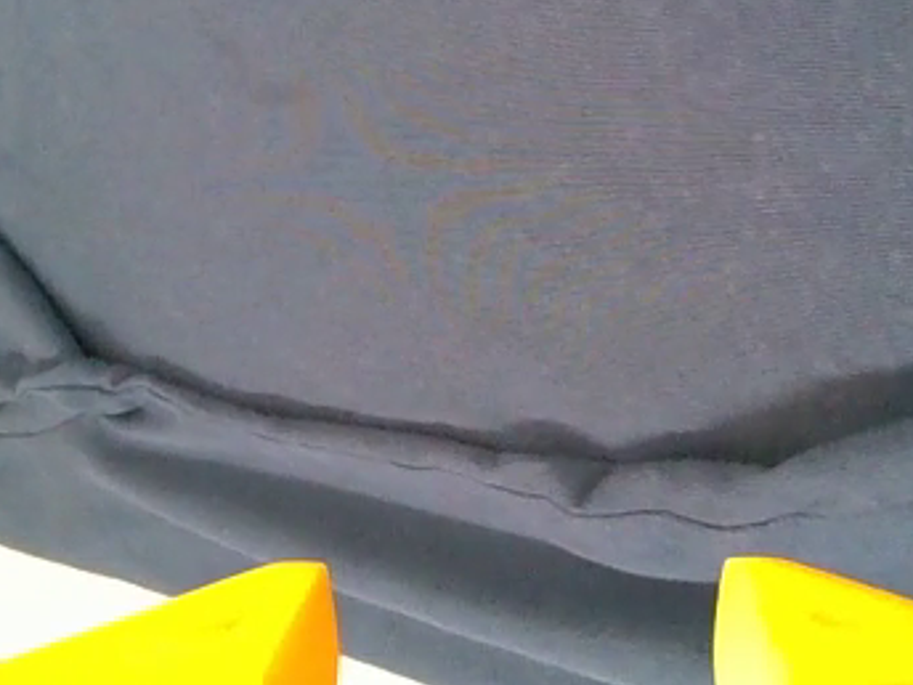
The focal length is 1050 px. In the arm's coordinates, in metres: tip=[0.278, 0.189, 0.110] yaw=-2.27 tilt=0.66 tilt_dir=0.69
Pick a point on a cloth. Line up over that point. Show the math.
Cloth: pixel (521, 99)
Going straight down, the gripper lands at: (902, 263)
Error right in the image ≈ -0.076 m
Error up in the image ≈ 0.017 m
Image right, in the arm's axes = (cos(yaw), sin(yaw)) = (cos(-2.27), sin(-2.27)) = (-0.644, -0.765)
Image up, in the arm's axes = (-sin(yaw), cos(yaw)) = (0.765, -0.644)
Move = error right · image right + error up · image up = -0.076 · (-0.644, -0.765) + 0.017 · (0.765, -0.644) = (0.062, 0.047) m
Goal = tip + move = (0.278, 0.189) + (0.062, 0.047) = (0.340, 0.236) m
Length of the move = √(0.062² + 0.047²) = 0.078 m
Lined up already (within 0.02 m)? 0.078 ≥ 0.02, so no
